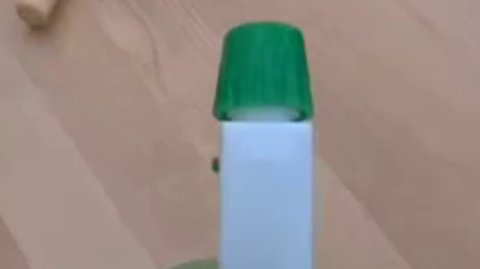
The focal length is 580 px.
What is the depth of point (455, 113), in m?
0.279
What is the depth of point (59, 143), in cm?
28.0
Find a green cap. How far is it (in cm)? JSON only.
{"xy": [263, 79], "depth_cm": 9.2}
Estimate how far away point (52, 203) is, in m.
0.268
